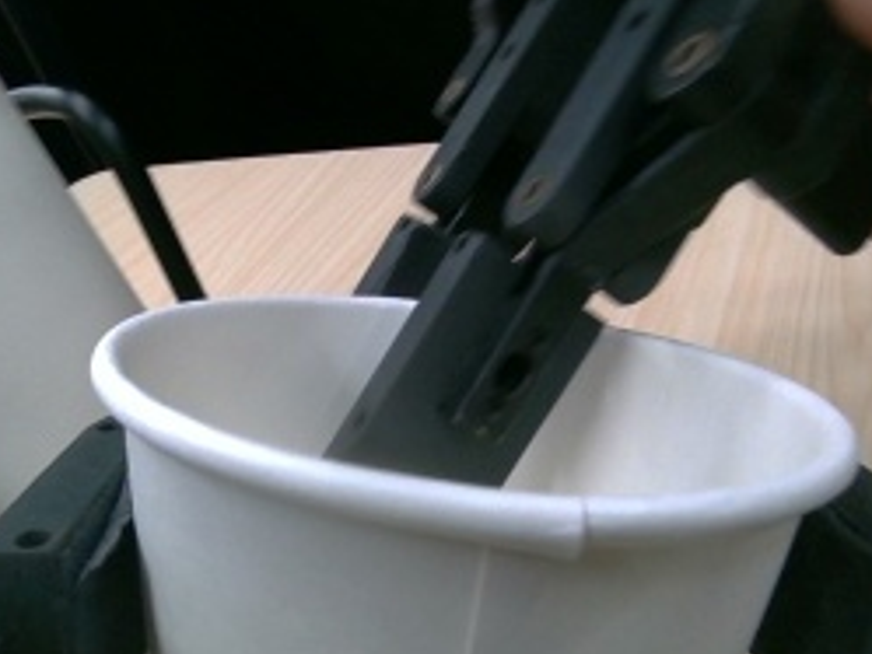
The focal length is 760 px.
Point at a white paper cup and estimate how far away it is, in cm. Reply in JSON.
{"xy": [446, 652], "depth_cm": 5.4}
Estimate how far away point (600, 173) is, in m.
0.089
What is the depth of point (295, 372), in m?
0.100
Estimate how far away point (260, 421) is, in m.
0.098
